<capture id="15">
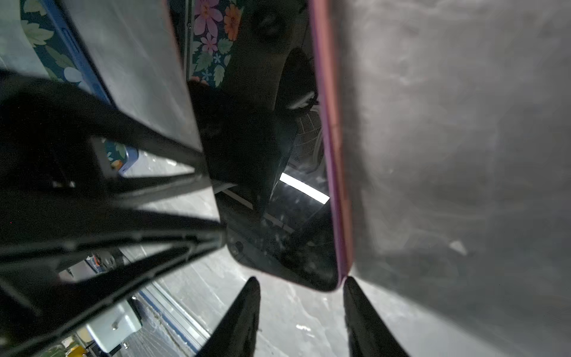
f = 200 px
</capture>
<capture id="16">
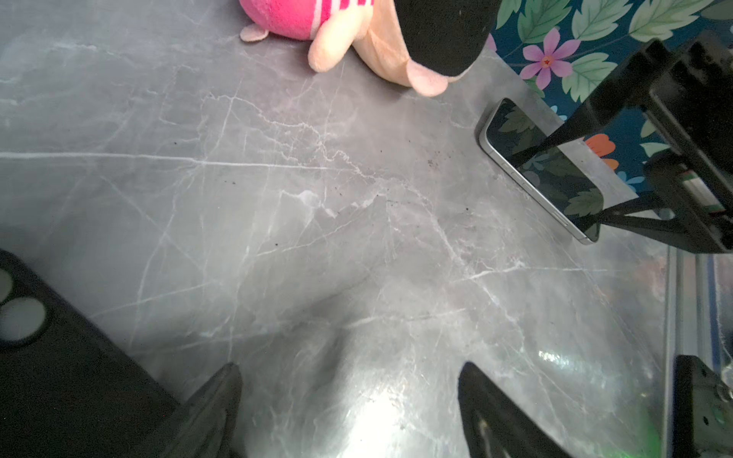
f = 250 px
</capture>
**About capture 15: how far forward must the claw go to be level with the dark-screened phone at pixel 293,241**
Around 2.1 centimeters

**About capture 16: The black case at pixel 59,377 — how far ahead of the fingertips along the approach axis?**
Around 0.8 centimeters

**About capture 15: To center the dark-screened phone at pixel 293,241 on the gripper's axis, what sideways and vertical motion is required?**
Left 0.0 centimeters, up 0.6 centimeters

